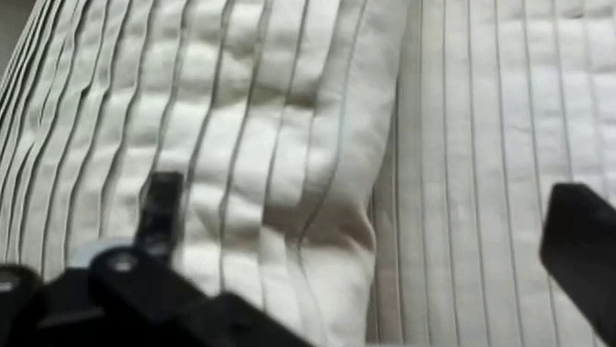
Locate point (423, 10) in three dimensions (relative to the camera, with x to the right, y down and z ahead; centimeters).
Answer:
(5.7, -8.2, 34.6)

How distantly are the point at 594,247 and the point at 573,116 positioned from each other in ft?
0.553

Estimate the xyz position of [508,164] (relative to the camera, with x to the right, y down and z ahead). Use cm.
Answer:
(8.6, -0.4, 30.6)

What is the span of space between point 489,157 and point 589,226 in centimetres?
16.3

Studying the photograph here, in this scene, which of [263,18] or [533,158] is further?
[533,158]

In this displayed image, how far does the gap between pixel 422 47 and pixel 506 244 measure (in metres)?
0.104

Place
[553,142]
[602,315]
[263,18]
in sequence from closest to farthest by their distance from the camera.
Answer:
1. [602,315]
2. [263,18]
3. [553,142]

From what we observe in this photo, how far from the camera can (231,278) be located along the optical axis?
0.597 ft

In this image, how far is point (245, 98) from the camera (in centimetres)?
20.3

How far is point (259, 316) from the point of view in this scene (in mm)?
95

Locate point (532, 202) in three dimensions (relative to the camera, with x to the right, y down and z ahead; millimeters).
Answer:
(94, 12, 299)

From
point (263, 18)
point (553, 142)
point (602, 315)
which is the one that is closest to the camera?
point (602, 315)

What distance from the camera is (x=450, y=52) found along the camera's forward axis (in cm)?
33.2

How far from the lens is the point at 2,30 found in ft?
1.458

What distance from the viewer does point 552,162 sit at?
0.300m

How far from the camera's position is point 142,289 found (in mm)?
106

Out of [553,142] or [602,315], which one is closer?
[602,315]

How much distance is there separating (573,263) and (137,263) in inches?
3.80

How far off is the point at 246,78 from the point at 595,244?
0.104 metres

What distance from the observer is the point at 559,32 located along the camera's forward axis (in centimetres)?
31.8

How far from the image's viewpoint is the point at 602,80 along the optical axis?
1.007ft
